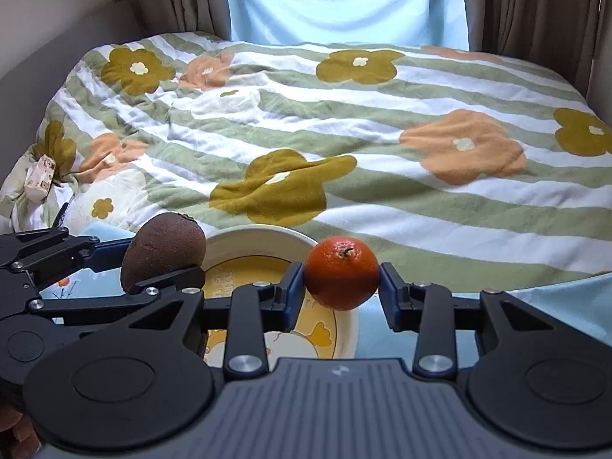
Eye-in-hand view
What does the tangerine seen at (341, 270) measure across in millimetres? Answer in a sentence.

The true width of the tangerine seen at (341, 270) is 31 mm.

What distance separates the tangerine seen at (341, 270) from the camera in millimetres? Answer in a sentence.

Measured from the camera, the tangerine seen at (341, 270) is 128 mm away.

